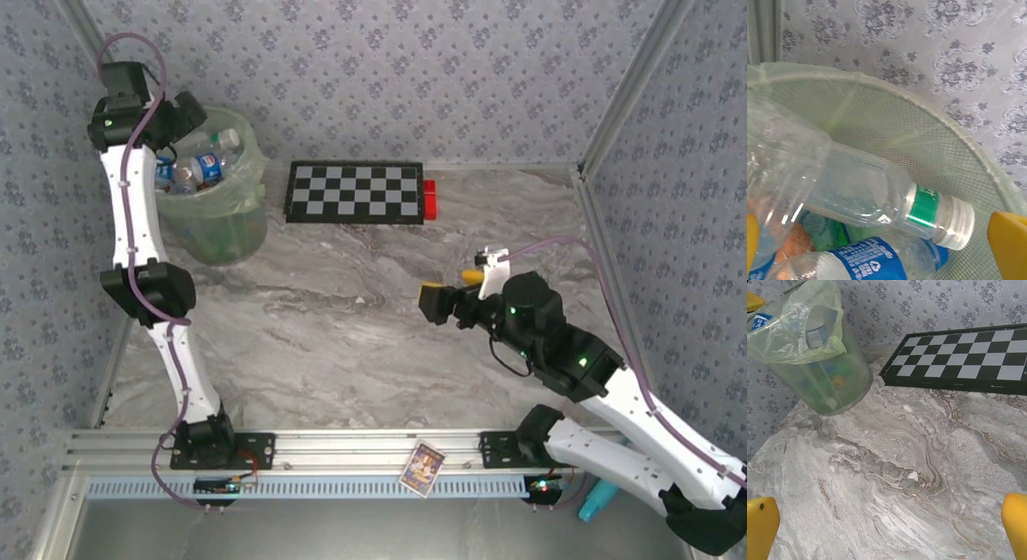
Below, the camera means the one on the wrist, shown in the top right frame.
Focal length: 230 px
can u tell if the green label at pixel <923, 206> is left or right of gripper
For the green label at pixel <923, 206>, it's right.

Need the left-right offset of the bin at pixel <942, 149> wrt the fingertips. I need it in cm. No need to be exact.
Close to 6 centimeters right.

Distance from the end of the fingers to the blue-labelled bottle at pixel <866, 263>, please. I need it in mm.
75 millimeters from the fingertips.

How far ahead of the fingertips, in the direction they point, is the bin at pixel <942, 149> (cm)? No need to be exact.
Roughly 10 centimeters.

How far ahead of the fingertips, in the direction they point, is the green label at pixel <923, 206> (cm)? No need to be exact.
6 centimeters from the fingertips.

